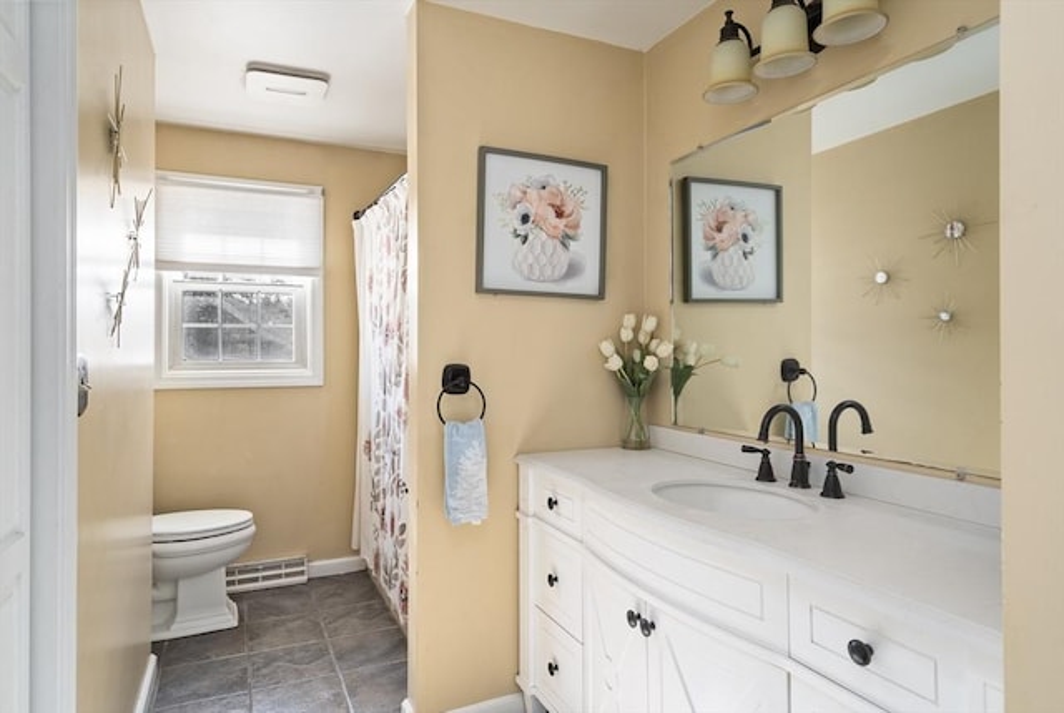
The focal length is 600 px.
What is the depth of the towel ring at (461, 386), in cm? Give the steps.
Opposite edges: (446, 364), (446, 423)
Real size ≈ 19.2 cm
Apparent size = 423 − 364 = 59 px
Distance from the camera = focal length × real size / apparent size = 600 × 19.2 / 59 = 195.3 cm
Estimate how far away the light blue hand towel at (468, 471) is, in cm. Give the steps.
Opposite edges: (464, 421), (466, 524)
Real size ≈ 32.8 cm
Apparent size = √((466 − 464)² + (524 − 421)²) = 103 px
Distance from the camera = focal length × real size / apparent size = 600 × 32.8 / 103 = 191.1 cm
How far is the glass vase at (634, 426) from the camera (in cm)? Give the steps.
Opposite edges: (635, 396), (635, 450)
Real size ≈ 19.6 cm
Apparent size = 450 − 396 = 54 px
Distance from the camera = focal length × real size / apparent size = 600 × 19.6 / 54 = 217.8 cm
